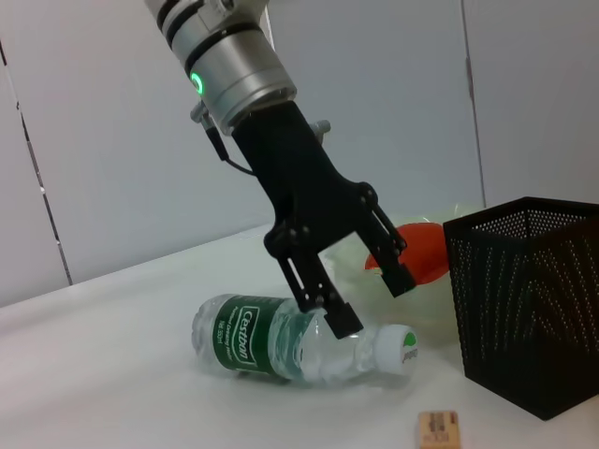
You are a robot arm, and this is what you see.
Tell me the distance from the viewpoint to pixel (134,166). 35 inches
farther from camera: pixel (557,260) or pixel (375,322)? pixel (375,322)
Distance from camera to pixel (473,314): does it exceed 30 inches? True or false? false
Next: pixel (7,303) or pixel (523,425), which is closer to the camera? pixel (523,425)
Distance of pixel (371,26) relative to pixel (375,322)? 17 inches
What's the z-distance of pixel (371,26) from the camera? 30 inches
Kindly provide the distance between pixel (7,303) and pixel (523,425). 29 inches
